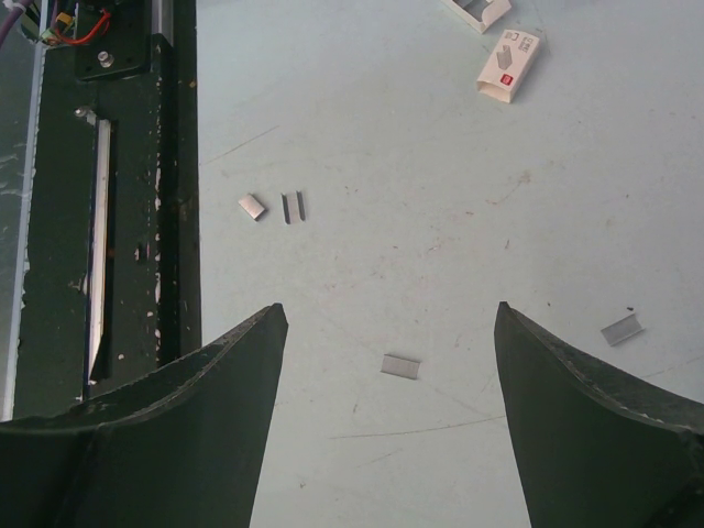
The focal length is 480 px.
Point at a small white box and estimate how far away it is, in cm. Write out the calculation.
Pixel: (517, 46)
Edges: (491, 96), (524, 33)
Apparent size = sqrt((524 - 491)^2 + (96 - 33)^2) = 71 px
Physical size ≈ 5.7 cm
Depth = focal length * physical size / apparent size = 480 * 5.7 / 71 = 38.5 cm
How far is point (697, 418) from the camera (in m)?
0.068
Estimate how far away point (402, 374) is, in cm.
34.2
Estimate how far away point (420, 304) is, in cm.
35.3
